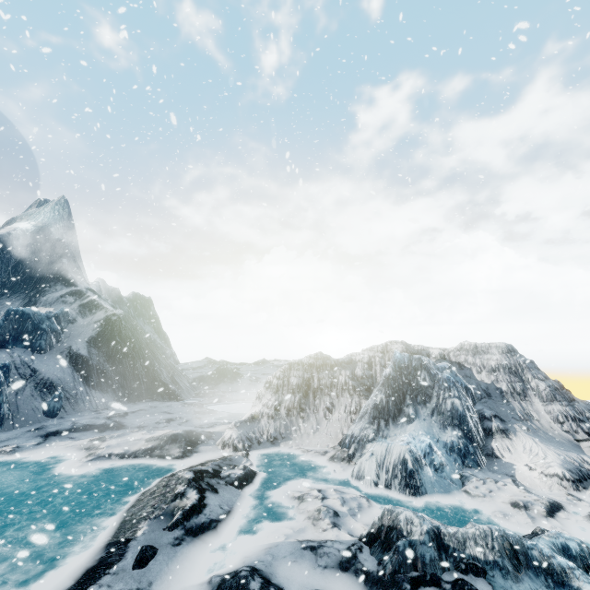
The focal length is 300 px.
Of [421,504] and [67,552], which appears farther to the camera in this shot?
[421,504]

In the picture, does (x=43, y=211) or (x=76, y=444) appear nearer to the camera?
(x=76, y=444)

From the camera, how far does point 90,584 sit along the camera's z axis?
6727mm

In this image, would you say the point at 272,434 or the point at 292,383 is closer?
the point at 272,434

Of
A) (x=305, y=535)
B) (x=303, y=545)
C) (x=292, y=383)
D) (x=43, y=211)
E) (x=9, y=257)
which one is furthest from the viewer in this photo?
(x=43, y=211)

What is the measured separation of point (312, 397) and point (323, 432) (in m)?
2.69

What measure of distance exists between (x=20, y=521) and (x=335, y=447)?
1286 centimetres

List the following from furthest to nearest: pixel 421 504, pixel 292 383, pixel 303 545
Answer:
pixel 292 383 → pixel 421 504 → pixel 303 545

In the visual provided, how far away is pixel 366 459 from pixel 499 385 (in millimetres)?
10478

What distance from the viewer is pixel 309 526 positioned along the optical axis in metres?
9.04

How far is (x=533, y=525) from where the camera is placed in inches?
354

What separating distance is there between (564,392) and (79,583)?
73.8ft

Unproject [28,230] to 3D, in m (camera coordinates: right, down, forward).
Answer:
(-43.42, -10.57, 48.00)

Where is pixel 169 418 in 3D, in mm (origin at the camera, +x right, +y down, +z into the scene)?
(-9991, 9845, 23422)

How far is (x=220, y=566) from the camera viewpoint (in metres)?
7.79

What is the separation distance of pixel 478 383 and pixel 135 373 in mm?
32890

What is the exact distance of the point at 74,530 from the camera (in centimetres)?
963

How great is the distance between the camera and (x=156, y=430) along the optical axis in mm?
19344

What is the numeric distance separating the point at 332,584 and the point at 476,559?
3.29 m

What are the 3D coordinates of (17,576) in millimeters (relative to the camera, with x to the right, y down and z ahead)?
(-7206, 7302, 7648)

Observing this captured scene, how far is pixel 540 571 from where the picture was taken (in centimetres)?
635

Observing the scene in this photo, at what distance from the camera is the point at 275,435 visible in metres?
17.5

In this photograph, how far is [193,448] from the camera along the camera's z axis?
53.7ft
